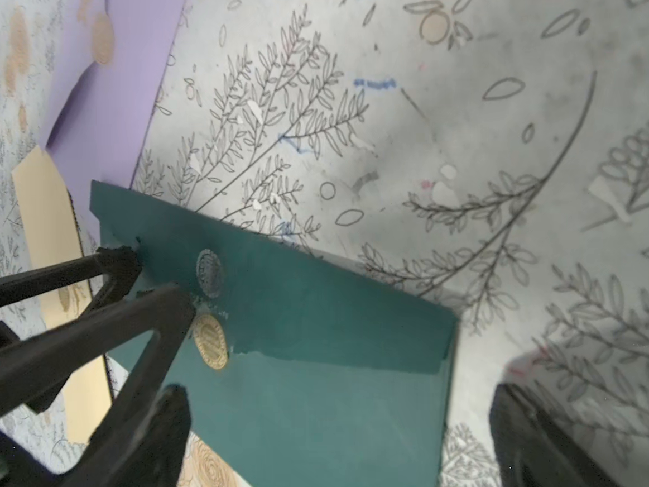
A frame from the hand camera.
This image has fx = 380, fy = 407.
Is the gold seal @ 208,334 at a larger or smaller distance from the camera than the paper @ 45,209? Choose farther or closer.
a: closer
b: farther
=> a
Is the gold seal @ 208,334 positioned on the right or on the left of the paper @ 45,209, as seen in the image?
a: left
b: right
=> b
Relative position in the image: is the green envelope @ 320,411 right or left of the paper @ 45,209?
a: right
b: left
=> a
